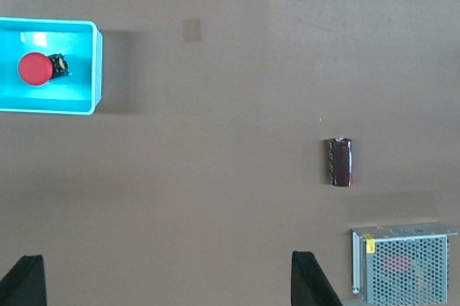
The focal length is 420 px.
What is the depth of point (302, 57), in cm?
55.8
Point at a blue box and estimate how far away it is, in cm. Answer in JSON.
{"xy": [1, 39], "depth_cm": 53.3}
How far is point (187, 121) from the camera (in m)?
0.565
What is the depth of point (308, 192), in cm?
57.7
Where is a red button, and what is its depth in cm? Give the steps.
Pixel: (35, 64)
Edges: (18, 68), (52, 68)
Size in the image = 52 - 18 = 34 px
Real size ≈ 3.7 cm
Distance = focal length × real size / size in the image = 420 × 3.7 / 34 = 45.7 cm
